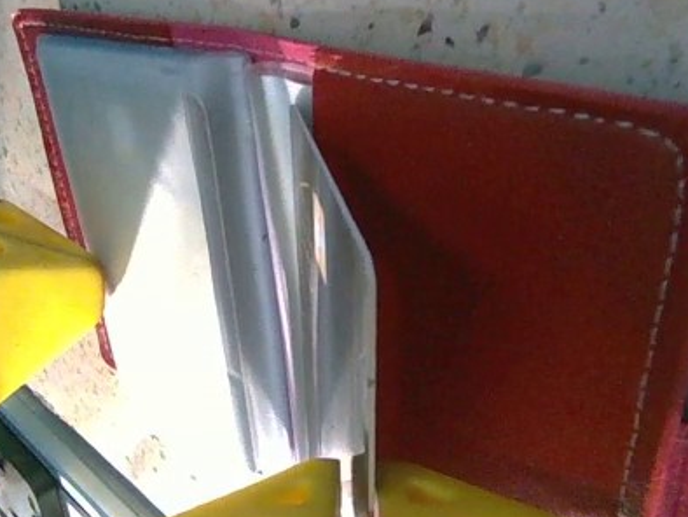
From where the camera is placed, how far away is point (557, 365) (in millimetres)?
93

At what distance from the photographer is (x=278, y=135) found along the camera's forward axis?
113 millimetres

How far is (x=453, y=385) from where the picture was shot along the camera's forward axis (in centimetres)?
10.7

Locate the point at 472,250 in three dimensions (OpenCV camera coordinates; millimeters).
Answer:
(18, -1, 95)

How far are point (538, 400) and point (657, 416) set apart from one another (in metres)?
0.016

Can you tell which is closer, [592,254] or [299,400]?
[592,254]

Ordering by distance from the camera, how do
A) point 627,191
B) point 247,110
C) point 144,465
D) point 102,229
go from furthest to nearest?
point 144,465, point 102,229, point 247,110, point 627,191

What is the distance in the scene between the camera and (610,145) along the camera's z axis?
0.077 m

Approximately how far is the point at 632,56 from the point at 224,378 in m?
0.099

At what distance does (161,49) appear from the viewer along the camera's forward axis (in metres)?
0.120

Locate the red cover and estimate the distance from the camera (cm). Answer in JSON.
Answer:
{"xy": [517, 268], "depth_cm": 9.2}

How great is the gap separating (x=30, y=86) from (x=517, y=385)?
14.0 centimetres

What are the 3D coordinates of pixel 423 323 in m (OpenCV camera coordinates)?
(0.012, 0.010, 0.106)

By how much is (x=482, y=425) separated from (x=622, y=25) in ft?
0.200

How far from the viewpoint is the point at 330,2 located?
103mm

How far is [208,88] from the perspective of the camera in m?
0.111

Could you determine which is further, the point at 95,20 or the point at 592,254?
the point at 95,20

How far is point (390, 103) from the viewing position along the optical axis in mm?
95
